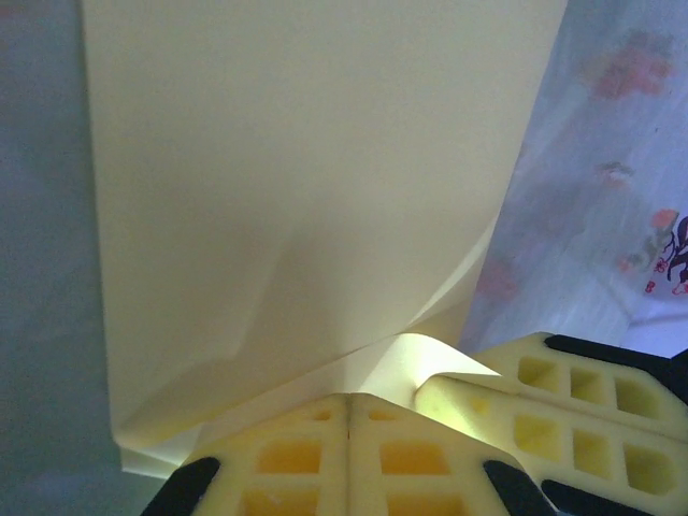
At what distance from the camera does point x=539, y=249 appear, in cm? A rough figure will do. roughly 16 centimetres
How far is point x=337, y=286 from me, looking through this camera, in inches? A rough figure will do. roughly 3 inches
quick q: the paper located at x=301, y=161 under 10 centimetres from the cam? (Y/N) Y
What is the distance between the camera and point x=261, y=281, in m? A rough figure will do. roughly 0.07 metres
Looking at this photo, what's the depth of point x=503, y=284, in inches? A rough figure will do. roughly 6 inches
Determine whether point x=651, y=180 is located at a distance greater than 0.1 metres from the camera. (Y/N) Y
